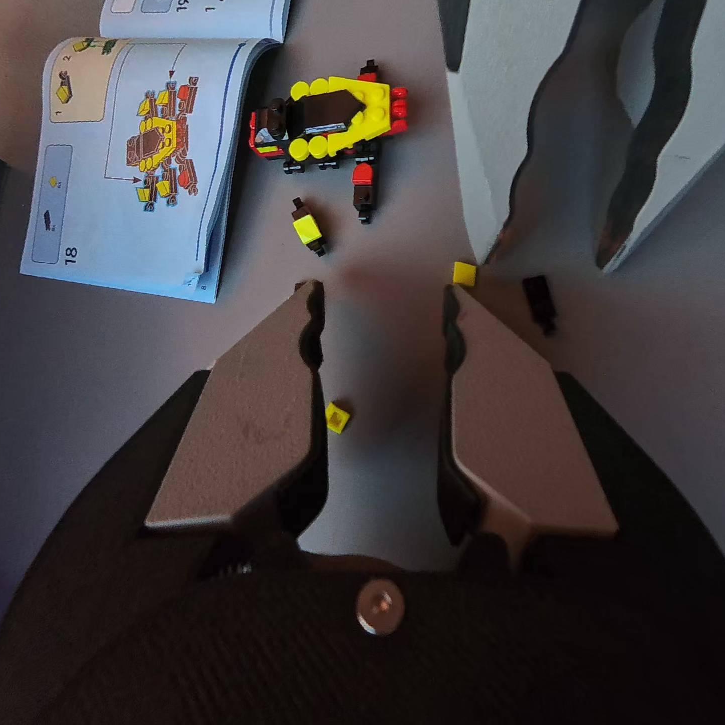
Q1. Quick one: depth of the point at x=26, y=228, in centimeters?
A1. ~19.9 centimeters

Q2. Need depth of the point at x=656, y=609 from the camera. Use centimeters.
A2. ~5.4 centimeters

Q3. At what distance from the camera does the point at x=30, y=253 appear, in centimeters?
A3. ~19.4 centimeters

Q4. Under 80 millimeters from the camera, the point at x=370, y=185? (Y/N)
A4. N

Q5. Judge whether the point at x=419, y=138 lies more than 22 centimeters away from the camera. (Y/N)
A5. N

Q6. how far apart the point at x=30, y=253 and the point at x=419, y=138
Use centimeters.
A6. ~18.7 centimeters

